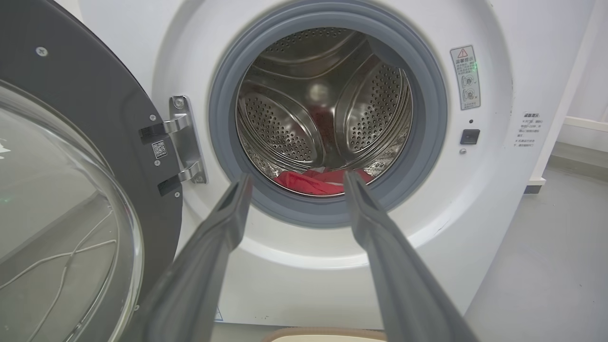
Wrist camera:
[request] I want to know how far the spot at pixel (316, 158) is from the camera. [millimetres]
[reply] 801
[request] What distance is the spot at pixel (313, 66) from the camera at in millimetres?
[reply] 662
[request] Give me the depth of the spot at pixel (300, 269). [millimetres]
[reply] 440
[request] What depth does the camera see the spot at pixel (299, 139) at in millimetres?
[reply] 772
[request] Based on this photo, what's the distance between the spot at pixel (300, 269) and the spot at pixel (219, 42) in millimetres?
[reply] 396
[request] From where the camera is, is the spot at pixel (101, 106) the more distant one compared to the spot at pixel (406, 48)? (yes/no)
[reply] No.
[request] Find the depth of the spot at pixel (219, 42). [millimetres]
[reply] 295
